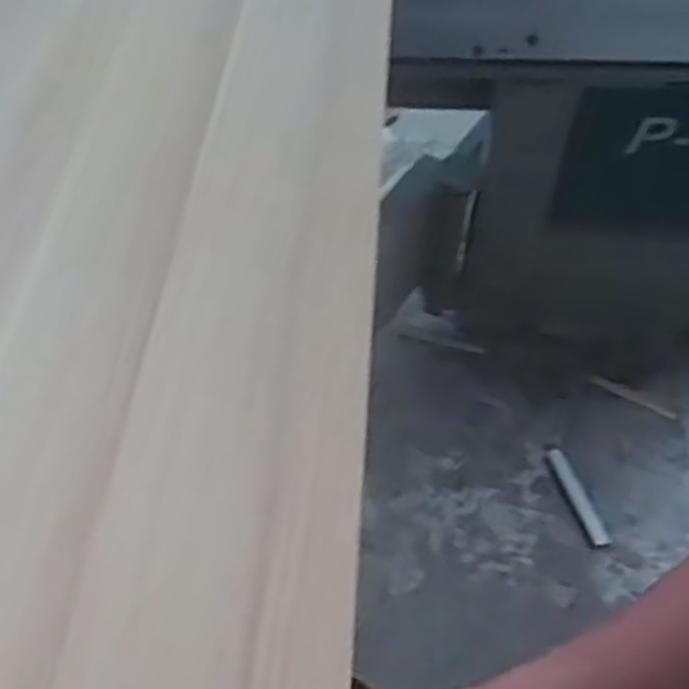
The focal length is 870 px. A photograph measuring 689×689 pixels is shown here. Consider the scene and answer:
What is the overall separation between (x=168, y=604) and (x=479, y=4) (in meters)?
0.950

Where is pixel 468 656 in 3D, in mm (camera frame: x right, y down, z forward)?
(188, 491, 1461)

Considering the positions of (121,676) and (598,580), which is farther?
(598,580)

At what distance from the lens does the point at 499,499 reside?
167.4 cm

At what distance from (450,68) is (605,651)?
101.7 centimetres

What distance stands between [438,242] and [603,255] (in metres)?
0.305

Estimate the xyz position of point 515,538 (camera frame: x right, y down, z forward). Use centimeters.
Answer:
(29.5, 33.9, 162.2)

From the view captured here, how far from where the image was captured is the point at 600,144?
148.0 centimetres

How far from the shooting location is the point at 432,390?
181.5cm

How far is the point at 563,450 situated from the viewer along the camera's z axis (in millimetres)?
1735

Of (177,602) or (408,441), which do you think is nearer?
(177,602)

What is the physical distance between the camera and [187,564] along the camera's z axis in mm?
681

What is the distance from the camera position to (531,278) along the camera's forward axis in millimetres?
1741

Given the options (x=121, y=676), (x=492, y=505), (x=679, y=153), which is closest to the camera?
(x=121, y=676)

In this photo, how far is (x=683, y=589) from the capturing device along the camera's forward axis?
503mm

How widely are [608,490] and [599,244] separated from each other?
45.2 centimetres

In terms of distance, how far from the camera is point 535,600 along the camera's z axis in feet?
5.071

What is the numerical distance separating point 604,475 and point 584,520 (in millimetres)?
110

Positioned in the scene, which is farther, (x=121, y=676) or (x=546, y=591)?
(x=546, y=591)

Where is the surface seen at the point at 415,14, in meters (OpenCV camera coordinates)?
(0.101, -0.482, 1.247)

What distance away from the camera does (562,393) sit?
5.997ft

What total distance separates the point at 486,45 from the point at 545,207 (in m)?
0.399

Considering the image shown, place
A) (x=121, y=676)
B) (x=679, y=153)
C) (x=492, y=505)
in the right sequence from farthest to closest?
(x=492, y=505), (x=679, y=153), (x=121, y=676)
